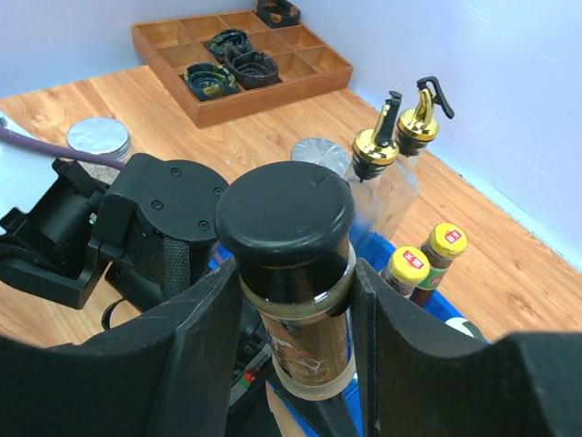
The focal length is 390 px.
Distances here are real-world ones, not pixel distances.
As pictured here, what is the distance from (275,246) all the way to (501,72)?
2.159ft

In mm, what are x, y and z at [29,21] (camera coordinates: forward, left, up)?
(628, 408, 308)

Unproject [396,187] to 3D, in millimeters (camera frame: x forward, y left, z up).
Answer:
(345, -95, 28)

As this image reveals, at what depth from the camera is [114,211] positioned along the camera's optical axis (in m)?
0.220

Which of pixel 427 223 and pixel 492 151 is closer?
pixel 427 223

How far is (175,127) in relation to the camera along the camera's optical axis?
2.143ft

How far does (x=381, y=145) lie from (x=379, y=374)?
21.4 cm

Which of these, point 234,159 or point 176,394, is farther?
point 234,159

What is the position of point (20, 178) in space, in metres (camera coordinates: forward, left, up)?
(0.233, 0.156, 0.023)

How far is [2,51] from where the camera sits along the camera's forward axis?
63.3 cm

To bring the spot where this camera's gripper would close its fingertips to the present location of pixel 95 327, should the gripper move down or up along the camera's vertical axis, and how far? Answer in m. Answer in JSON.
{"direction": "down", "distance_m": 0.099}

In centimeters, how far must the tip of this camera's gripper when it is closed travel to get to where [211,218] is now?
9.1

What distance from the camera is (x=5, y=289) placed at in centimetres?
44.3

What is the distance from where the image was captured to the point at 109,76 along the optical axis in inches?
27.65

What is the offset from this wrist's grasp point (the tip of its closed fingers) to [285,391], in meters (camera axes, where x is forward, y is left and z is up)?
(0.089, 0.005, -0.087)

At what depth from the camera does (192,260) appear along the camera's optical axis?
0.223m

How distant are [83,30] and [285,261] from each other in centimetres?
76.3

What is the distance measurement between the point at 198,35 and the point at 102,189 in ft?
2.019

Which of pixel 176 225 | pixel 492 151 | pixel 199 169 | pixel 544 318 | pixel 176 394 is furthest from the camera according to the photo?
pixel 492 151

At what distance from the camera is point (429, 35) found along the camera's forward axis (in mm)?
666

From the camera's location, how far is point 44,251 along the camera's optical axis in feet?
0.786

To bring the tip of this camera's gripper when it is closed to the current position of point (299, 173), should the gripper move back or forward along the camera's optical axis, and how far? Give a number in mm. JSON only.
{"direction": "back", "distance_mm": 30}

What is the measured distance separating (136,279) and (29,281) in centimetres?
6.3

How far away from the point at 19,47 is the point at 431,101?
0.670 m

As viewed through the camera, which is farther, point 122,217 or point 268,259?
point 122,217

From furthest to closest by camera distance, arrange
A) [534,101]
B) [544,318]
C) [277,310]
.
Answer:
[534,101] → [544,318] → [277,310]

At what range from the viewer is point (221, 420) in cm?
11.3
